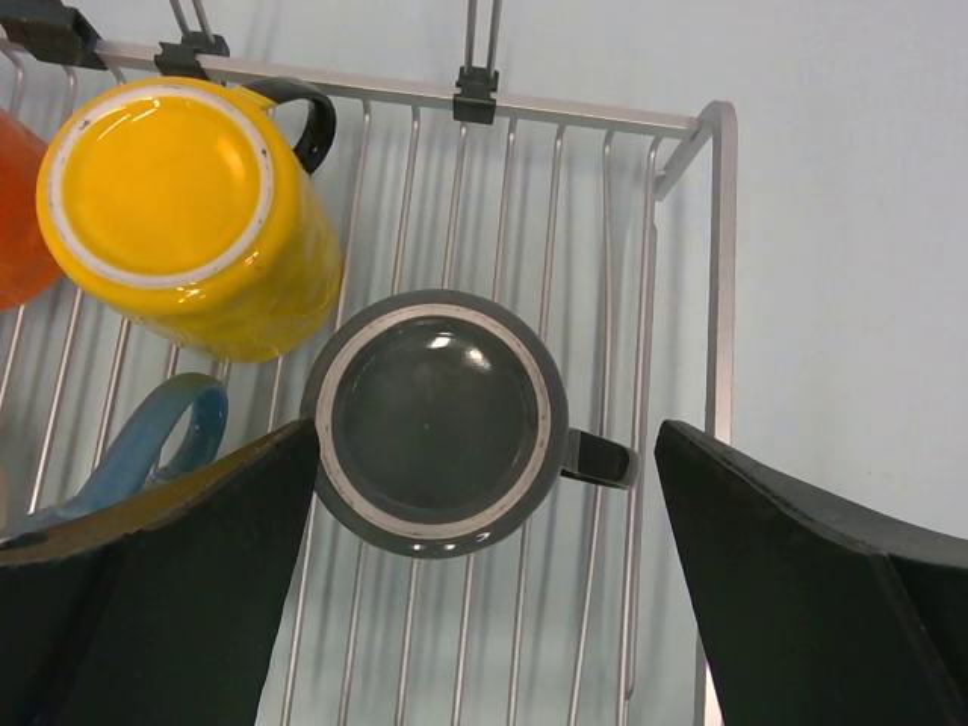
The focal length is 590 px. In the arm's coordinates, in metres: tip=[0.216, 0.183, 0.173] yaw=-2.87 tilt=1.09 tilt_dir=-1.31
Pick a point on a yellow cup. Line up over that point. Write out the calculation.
Yellow cup: at (179, 210)
Where the gripper would land: (484, 441)
Error right in the picture ~ -0.098 m
Error up in the picture ~ 0.073 m
Picture right, in the arm's axes = (cos(yaw), sin(yaw)) = (cos(-2.87), sin(-2.87)) = (-0.963, -0.268)
Picture up, in the arm's axes = (-sin(yaw), cos(yaw)) = (0.268, -0.963)
Move = error right * picture right + error up * picture up = -0.098 * (-0.963, -0.268) + 0.073 * (0.268, -0.963) = (0.114, -0.044) m
New position = tip + move = (0.216, 0.183) + (0.114, -0.044) = (0.330, 0.139) m
Length of the move = sqrt(0.114**2 + (-0.044)**2) = 0.122 m
Lined up to begin with (within 0.02 m)? 0.122 >= 0.02, so no
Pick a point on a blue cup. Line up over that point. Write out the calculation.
Blue cup: at (123, 472)
Where the gripper would land: (484, 441)
Error right in the picture ~ -0.111 m
Error up in the picture ~ -0.010 m
Picture right, in the arm's axes = (cos(yaw), sin(yaw)) = (cos(-2.87), sin(-2.87)) = (-0.963, -0.268)
Picture up, in the arm's axes = (-sin(yaw), cos(yaw)) = (0.268, -0.963)
Move = error right * picture right + error up * picture up = -0.111 * (-0.963, -0.268) + (-0.010) * (0.268, -0.963) = (0.104, 0.039) m
New position = tip + move = (0.216, 0.183) + (0.104, 0.039) = (0.320, 0.222) m
Length of the move = sqrt(0.104**2 + 0.039**2) = 0.111 m
Lined up to begin with (within 0.02 m)? 0.111 >= 0.02, so no
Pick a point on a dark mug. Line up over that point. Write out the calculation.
Dark mug: at (434, 400)
Where the gripper would land: (484, 441)
Error right in the picture ~ -0.016 m
Error up in the picture ~ 0.013 m
Picture right, in the arm's axes = (cos(yaw), sin(yaw)) = (cos(-2.87), sin(-2.87)) = (-0.963, -0.268)
Picture up, in the arm's axes = (-sin(yaw), cos(yaw)) = (0.268, -0.963)
Move = error right * picture right + error up * picture up = -0.016 * (-0.963, -0.268) + 0.013 * (0.268, -0.963) = (0.019, -0.008) m
New position = tip + move = (0.216, 0.183) + (0.019, -0.008) = (0.235, 0.175) m
Length of the move = sqrt(0.019**2 + (-0.008)**2) = 0.021 m
Lined up to begin with (within 0.02 m)? 0.021 >= 0.02, so no
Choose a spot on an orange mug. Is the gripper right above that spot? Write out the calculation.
Orange mug: at (27, 268)
Where the gripper would land: (484, 441)
Error right in the picture ~ -0.191 m
Error up in the picture ~ 0.075 m
Picture right, in the arm's axes = (cos(yaw), sin(yaw)) = (cos(-2.87), sin(-2.87)) = (-0.963, -0.268)
Picture up, in the arm's axes = (-sin(yaw), cos(yaw)) = (0.268, -0.963)
Move = error right * picture right + error up * picture up = -0.191 * (-0.963, -0.268) + 0.075 * (0.268, -0.963) = (0.204, -0.021) m
New position = tip + move = (0.216, 0.183) + (0.204, -0.021) = (0.420, 0.162) m
Length of the move = sqrt(0.204**2 + (-0.021)**2) = 0.205 m
Lined up (within 0.02 m)? 0.205 >= 0.02, so no
